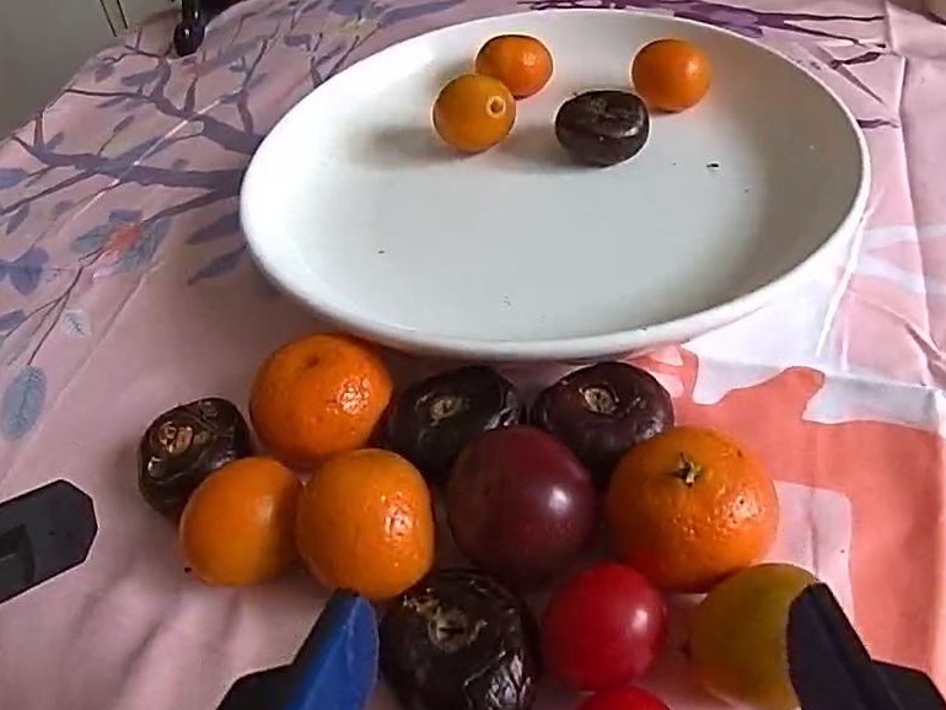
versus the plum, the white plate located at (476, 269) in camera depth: farther
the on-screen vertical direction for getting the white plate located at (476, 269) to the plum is down
